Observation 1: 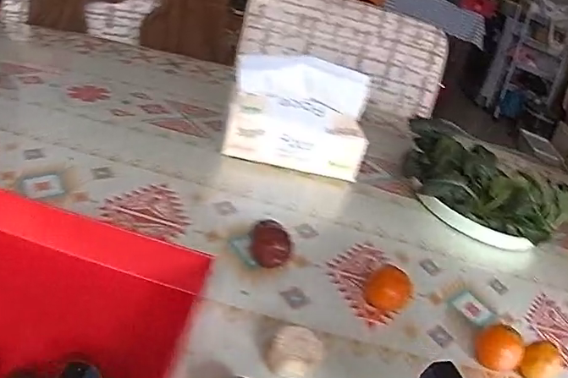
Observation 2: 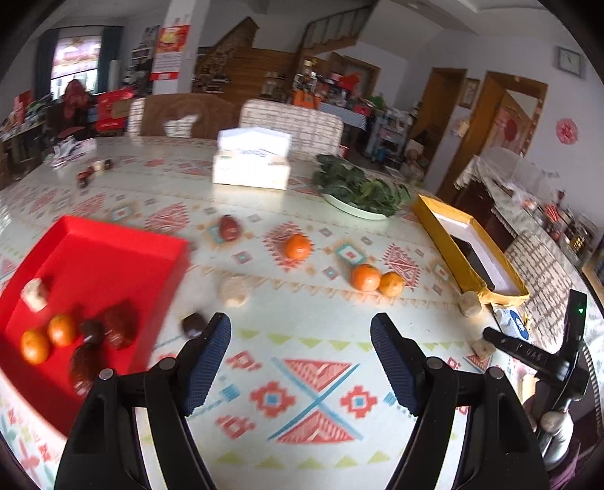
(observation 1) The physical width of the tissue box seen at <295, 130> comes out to 0.135 metres.
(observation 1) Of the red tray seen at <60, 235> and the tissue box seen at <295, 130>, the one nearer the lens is the red tray.
